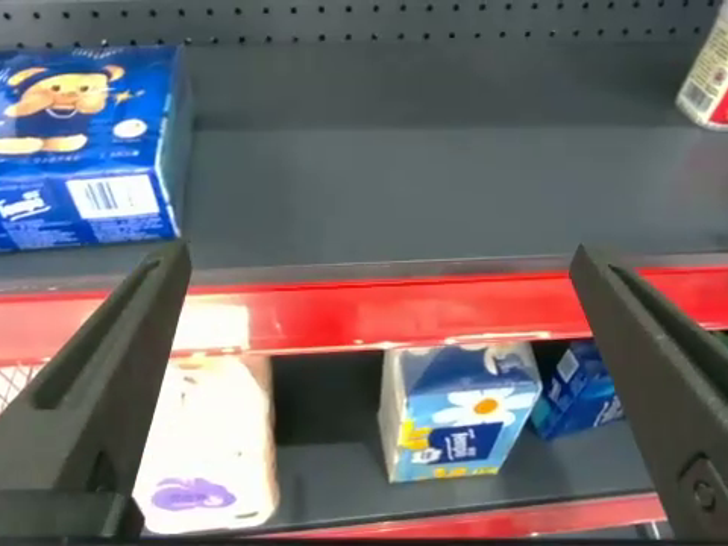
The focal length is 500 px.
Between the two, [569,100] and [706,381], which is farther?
[569,100]

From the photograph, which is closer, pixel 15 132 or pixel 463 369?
pixel 15 132

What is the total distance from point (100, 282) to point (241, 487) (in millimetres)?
341

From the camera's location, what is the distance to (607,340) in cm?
11.1

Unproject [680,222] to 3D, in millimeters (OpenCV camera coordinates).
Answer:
(200, -32, 321)

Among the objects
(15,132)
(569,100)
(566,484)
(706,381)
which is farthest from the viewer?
(566,484)

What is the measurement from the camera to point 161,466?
1.556 ft

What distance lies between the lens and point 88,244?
0.901 feet

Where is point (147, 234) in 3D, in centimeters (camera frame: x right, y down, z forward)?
(-12.1, -2.1, 27.2)

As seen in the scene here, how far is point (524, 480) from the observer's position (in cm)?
62.3

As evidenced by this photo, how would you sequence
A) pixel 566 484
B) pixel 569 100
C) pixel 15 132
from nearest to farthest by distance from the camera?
pixel 15 132 < pixel 569 100 < pixel 566 484

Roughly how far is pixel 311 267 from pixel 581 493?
0.530m

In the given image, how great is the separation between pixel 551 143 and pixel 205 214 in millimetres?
253

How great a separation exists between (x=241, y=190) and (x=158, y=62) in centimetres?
9.6

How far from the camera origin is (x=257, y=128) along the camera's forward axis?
0.368 meters

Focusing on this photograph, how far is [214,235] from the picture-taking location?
0.290 meters

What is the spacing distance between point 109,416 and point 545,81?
451 mm

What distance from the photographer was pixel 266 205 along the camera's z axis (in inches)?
12.22

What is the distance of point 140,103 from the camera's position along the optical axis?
0.278m

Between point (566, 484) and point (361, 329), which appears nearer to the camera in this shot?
point (361, 329)

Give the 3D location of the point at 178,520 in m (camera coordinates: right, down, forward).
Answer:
(-0.207, 0.276, 0.538)

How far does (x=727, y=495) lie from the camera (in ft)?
0.247

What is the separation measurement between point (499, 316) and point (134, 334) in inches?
8.82
